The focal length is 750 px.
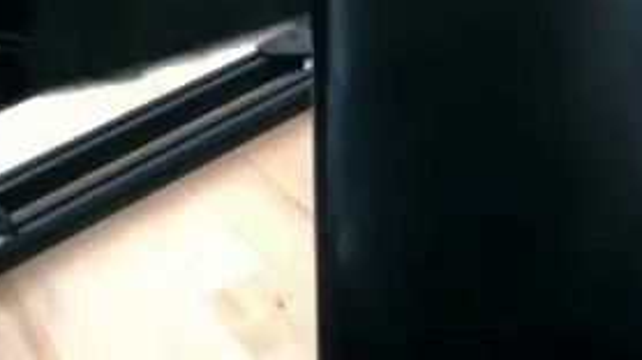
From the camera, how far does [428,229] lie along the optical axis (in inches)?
2.60

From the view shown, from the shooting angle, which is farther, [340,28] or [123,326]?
[123,326]

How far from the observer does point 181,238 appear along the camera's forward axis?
49.1cm

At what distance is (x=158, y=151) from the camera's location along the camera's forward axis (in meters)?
0.54

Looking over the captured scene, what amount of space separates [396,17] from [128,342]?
397mm

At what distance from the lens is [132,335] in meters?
0.43

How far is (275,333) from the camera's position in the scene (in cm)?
41.9

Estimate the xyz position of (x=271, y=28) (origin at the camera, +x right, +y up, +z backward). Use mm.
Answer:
(-7, 22, -116)

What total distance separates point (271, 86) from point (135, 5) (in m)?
0.46

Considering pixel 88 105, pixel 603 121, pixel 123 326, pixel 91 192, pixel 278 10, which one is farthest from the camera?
pixel 88 105

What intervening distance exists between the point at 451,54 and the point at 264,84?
1.771 feet

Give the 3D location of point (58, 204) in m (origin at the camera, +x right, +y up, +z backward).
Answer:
(-0.173, -0.017, -0.510)

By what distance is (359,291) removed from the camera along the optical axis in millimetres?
68

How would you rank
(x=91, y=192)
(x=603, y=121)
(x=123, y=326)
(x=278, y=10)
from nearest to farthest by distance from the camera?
(x=603, y=121)
(x=278, y=10)
(x=123, y=326)
(x=91, y=192)

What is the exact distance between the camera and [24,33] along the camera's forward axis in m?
0.15

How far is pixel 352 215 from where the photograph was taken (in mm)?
67

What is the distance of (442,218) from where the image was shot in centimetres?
6.6

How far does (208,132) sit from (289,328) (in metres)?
0.19

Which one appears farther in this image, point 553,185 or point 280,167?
point 280,167

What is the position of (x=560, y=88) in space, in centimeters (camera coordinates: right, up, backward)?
(2.0, 0.8, -6.3)

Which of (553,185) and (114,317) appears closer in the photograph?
(553,185)
